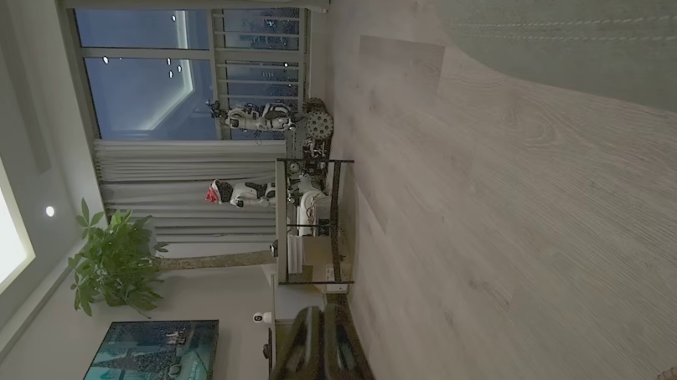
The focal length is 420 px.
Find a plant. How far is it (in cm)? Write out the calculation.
Pixel: (116, 267)
Opposite edges: (111, 305), (122, 211)
Apparent size = √((122 - 111)² + (305 - 211)²) = 95 px
Real size ≈ 76.2 cm
Distance = focal length × real size / apparent size = 420 × 76.2 / 95 = 336.9 cm
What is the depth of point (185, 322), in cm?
290.0
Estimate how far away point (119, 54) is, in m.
3.569
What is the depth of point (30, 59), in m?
3.343
